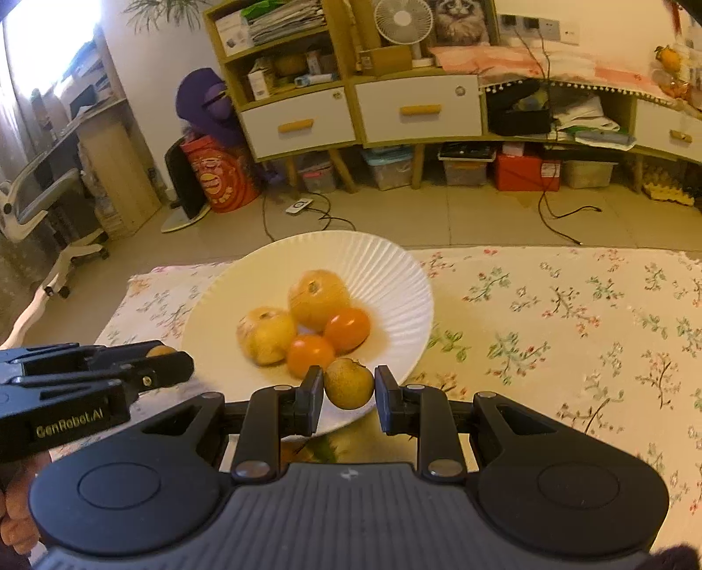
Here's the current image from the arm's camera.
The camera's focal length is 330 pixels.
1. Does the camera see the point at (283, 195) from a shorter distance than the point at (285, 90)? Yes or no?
No.
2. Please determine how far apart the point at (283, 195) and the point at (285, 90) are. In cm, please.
44.0
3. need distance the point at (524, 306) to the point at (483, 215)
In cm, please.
72.4
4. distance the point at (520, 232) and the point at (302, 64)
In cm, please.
88.0
